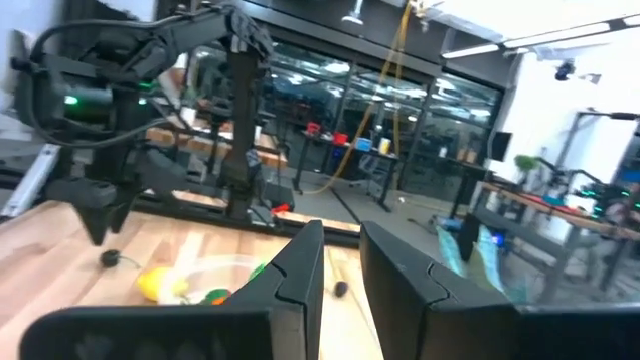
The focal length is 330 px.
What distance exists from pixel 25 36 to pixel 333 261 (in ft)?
11.353

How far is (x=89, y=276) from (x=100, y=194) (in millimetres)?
160

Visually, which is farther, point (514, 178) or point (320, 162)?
point (320, 162)

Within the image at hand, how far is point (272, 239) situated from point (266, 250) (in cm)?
6.4

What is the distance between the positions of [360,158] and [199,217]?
412.0 centimetres

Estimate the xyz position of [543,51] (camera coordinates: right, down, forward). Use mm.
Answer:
(2990, -1713, 4339)

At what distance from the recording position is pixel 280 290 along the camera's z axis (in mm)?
63

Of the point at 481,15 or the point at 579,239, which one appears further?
the point at 481,15

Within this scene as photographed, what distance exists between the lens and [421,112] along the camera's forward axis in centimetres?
476.0

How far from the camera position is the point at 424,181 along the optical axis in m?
4.963

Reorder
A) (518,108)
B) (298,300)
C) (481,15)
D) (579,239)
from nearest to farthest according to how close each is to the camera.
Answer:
(298,300), (579,239), (481,15), (518,108)

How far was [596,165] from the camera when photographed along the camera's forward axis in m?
3.502

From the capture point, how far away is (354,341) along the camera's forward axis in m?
0.469

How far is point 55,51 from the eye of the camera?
1.089 feet

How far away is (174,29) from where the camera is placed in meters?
0.406

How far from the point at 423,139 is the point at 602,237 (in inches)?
98.24

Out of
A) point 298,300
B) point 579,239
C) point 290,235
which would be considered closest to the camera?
point 298,300

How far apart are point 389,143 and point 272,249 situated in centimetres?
386.8

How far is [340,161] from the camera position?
4.679 metres

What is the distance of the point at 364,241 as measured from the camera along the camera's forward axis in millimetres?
98

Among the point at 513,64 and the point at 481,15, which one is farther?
the point at 513,64

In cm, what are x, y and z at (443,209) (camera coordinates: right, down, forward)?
(186.4, 44.9, 497.0)

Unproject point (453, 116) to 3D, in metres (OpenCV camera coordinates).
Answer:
(1.950, -0.936, 4.793)
